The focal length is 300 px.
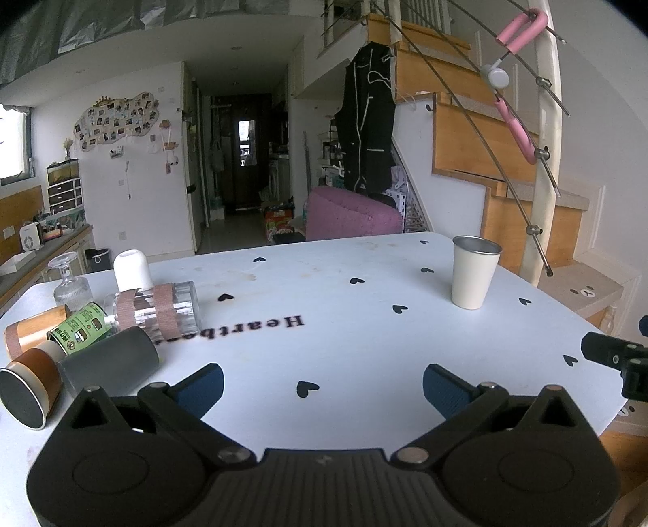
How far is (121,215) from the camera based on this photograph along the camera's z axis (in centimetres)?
226.6

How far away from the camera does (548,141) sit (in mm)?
421

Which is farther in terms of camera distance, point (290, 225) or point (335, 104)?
point (290, 225)

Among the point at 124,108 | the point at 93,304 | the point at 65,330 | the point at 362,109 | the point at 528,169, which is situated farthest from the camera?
the point at 124,108

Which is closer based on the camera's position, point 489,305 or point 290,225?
point 489,305

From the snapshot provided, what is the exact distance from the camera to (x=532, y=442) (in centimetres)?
5.4

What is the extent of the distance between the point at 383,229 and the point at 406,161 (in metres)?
0.245

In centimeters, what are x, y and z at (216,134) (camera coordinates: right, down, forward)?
(-151.4, -226.3, 362.1)

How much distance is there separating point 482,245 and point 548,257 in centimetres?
57.0

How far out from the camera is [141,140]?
6.717 ft

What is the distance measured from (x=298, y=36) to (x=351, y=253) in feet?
7.223

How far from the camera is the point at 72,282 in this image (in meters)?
0.351

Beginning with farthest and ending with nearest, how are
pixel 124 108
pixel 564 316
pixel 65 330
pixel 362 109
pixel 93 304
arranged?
pixel 124 108
pixel 362 109
pixel 564 316
pixel 93 304
pixel 65 330

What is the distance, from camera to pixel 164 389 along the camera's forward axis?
91 millimetres

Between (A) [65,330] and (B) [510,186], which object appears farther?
(B) [510,186]

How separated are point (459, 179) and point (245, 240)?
263.7cm

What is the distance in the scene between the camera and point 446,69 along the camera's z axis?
81.1 centimetres

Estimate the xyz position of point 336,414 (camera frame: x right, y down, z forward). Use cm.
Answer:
(1.2, 11.0, 26.8)

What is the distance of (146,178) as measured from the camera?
2.211 metres

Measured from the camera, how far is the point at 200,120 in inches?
123.14

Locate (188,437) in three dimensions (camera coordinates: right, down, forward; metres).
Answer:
(-0.034, 0.035, 0.064)

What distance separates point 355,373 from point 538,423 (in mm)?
261

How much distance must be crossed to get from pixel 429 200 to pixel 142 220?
2.534 meters
